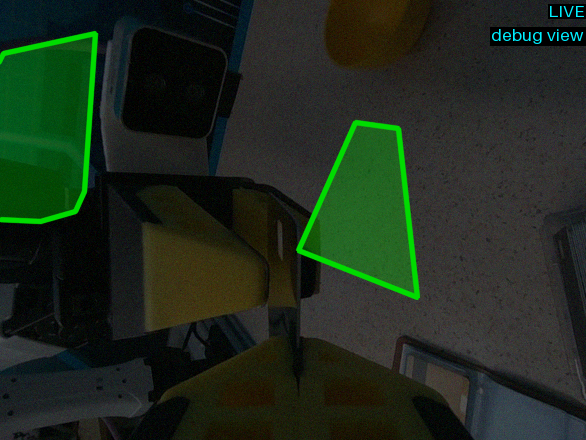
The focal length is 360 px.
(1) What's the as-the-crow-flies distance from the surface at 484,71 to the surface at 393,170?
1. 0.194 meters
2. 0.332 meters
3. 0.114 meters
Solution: 3. 0.114 meters
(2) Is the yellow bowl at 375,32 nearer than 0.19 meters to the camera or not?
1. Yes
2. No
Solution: 2. No
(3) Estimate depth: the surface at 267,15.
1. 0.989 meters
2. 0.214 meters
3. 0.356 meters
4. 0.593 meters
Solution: 4. 0.593 meters
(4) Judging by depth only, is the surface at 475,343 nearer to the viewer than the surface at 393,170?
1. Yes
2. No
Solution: 1. Yes
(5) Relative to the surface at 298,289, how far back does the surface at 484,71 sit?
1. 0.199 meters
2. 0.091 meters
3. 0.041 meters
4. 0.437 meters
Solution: 1. 0.199 meters
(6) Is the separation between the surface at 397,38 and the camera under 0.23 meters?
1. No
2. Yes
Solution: 1. No
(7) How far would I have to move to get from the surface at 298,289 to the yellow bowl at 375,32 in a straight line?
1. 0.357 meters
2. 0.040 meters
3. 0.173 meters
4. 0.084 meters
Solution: 1. 0.357 meters
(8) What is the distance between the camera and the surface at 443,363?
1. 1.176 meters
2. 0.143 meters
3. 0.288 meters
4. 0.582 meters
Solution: 3. 0.288 meters
